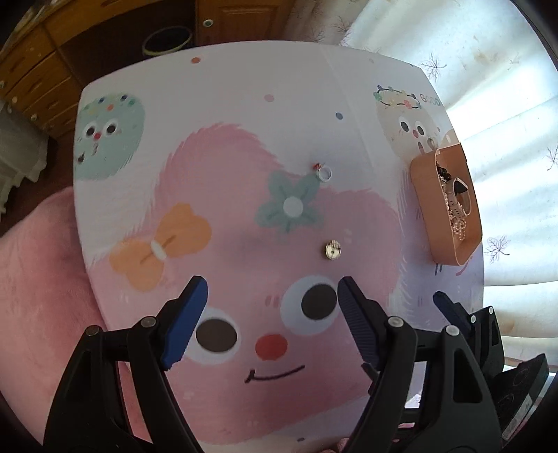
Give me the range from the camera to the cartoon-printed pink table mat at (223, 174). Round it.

Approximately 8 inches.

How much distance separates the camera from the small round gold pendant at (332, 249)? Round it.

Approximately 9 inches.

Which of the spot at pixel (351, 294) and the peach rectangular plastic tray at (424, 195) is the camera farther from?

The peach rectangular plastic tray at (424, 195).

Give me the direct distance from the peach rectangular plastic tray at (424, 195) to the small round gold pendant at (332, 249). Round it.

Approximately 7 inches.

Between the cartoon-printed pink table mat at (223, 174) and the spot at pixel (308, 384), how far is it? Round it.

Approximately 10 inches.

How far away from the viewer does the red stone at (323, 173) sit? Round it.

Approximately 9 inches.

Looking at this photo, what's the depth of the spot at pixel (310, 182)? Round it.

Approximately 9 inches.

